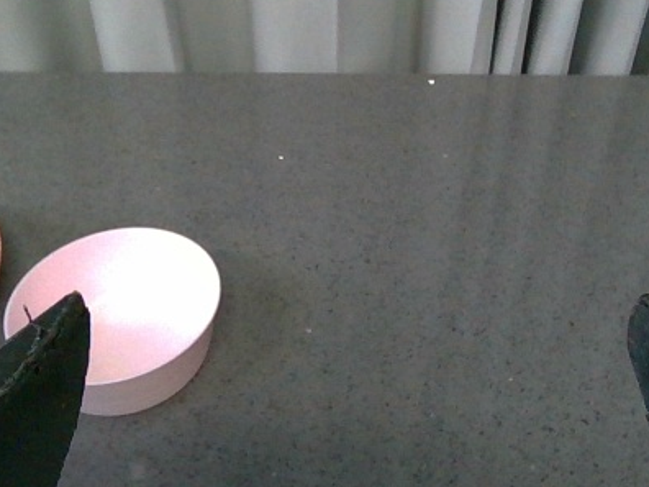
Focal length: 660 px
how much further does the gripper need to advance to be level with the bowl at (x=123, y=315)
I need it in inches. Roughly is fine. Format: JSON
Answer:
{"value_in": 9}
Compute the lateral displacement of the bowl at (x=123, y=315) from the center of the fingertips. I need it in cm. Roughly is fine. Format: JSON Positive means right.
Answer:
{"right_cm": -12}
